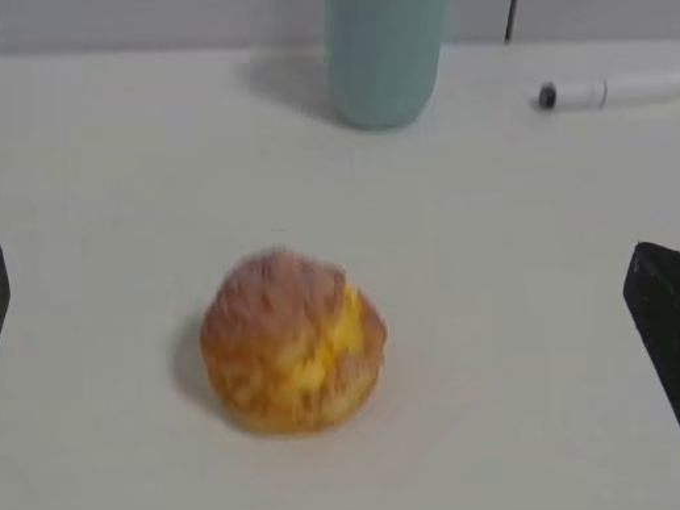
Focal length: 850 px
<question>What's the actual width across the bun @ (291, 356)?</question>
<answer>~7.7 cm</answer>
